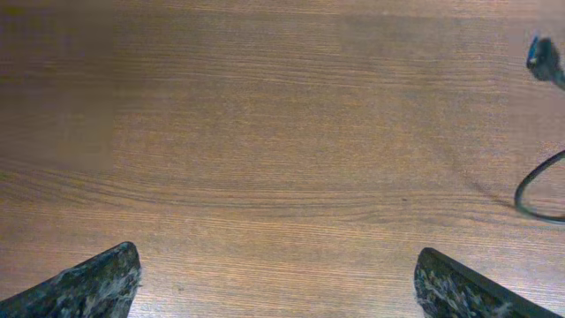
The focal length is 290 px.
The surface at [500, 112] sits 356 millimetres from the camera.
The surface at [252, 193] lies at roughly 351 millimetres from the camera.
The z-distance from the camera to the surface at [312, 295] is 327 millimetres.
The distance from the camera to the surface at [456, 208] comes out to 337 millimetres.
The distance from the camera to the surface at [55, 191] comes out to 362 millimetres.
The distance from the camera to the surface at [364, 107] is 365 millimetres.
The surface at [263, 128] lies at roughly 366 millimetres from the camera.
